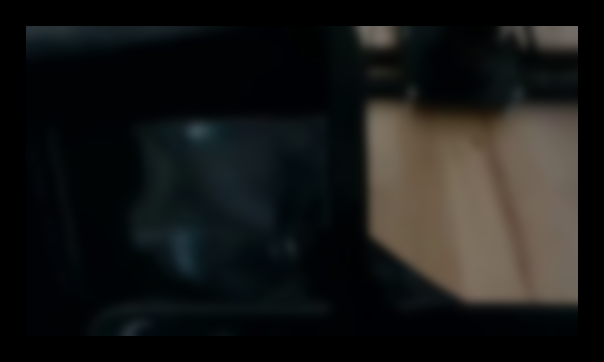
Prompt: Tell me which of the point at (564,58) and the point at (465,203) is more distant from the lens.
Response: the point at (564,58)

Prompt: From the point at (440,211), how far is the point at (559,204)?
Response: 11.3 cm

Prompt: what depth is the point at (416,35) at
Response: 35.5 cm

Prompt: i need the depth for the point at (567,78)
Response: 35.0 cm

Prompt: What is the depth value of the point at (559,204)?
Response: 28.1 cm

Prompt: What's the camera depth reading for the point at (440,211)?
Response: 29.0 cm

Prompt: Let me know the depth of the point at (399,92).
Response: 36.9 cm

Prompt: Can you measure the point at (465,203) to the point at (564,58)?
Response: 23.3 cm

